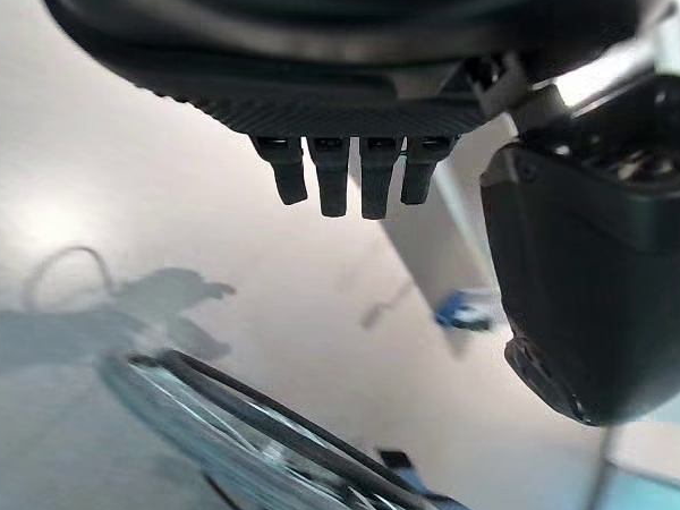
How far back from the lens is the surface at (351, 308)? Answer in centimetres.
77.7 cm
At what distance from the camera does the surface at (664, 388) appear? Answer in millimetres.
57 mm
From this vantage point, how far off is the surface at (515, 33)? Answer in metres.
0.040 m
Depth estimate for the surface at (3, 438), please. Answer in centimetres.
45.4 cm
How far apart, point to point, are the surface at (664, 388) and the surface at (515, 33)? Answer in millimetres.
65 mm
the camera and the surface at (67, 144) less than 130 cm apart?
yes
